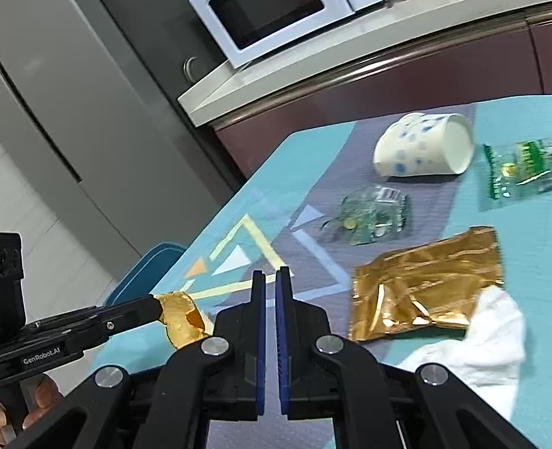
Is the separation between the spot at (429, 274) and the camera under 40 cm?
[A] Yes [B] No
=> [A]
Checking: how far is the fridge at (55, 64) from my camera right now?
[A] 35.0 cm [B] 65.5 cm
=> [B]
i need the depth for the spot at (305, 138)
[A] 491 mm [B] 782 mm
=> [A]
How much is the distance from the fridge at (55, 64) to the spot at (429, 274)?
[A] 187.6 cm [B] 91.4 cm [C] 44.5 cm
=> [B]
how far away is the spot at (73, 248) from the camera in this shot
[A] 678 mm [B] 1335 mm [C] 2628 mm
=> [B]
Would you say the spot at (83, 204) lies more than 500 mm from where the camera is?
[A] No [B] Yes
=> [B]
